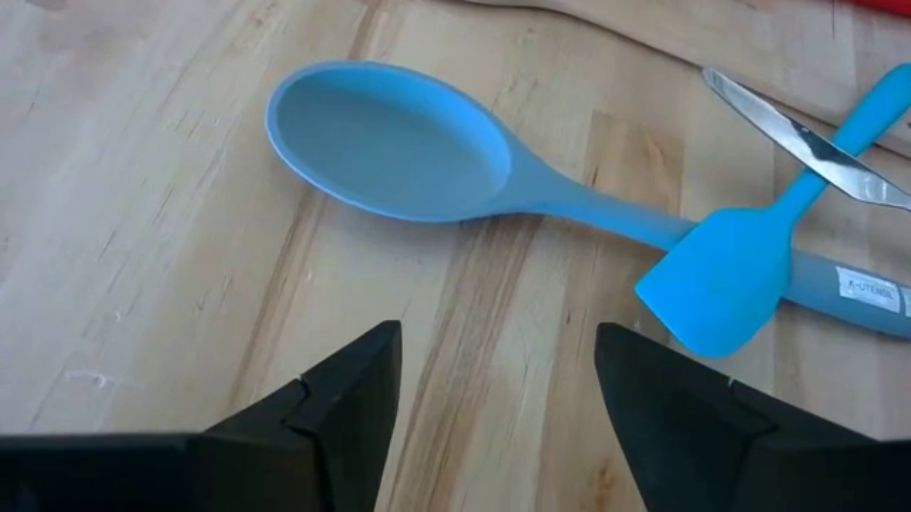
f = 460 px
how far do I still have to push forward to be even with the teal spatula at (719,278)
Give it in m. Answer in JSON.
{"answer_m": 0.047}
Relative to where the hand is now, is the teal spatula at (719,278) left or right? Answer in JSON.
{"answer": "right"}
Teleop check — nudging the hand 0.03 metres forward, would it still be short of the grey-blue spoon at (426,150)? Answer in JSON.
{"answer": true}
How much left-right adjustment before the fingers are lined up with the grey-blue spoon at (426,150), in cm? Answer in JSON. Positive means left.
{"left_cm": 2.2}
